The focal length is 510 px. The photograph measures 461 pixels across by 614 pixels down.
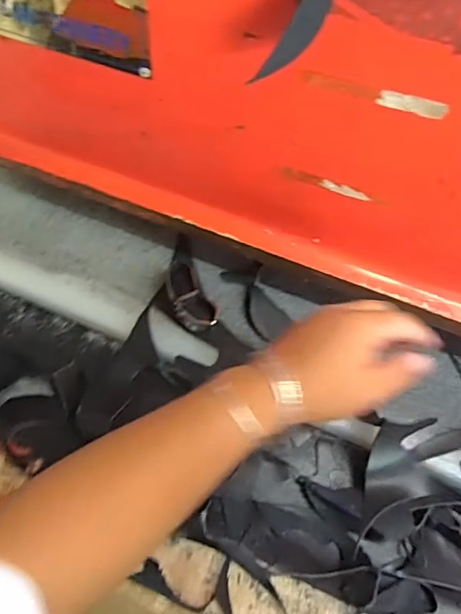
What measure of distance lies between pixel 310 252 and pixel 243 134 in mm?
138

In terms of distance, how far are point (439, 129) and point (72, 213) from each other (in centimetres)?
39.5

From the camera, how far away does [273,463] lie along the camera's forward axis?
50.9cm

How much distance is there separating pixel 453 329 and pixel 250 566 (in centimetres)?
28.8

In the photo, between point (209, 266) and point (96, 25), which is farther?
point (209, 266)

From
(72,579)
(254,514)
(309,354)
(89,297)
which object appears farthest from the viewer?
(89,297)

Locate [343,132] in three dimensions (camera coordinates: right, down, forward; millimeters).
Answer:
(84, -132, 390)

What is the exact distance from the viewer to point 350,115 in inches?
14.60

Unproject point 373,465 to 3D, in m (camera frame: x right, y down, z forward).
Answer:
(0.130, 0.147, 0.487)

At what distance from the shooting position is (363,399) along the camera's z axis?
14.17 inches

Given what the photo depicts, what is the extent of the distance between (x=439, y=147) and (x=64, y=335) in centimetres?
40.9

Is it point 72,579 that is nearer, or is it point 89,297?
point 72,579

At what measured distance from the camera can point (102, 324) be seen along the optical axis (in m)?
0.531

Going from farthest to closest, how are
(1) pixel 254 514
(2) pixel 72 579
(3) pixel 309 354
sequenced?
(1) pixel 254 514 → (3) pixel 309 354 → (2) pixel 72 579

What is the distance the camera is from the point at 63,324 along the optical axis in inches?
22.25

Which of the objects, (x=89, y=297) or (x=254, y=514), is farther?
(x=89, y=297)

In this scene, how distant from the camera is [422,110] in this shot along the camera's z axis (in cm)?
34.2

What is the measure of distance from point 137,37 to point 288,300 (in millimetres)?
293

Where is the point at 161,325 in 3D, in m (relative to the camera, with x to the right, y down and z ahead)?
(-0.073, 0.019, 0.529)

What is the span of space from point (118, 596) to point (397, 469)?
0.269 metres

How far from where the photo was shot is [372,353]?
36.2 centimetres

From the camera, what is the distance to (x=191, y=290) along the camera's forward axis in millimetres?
520

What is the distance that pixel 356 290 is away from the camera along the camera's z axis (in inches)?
19.82
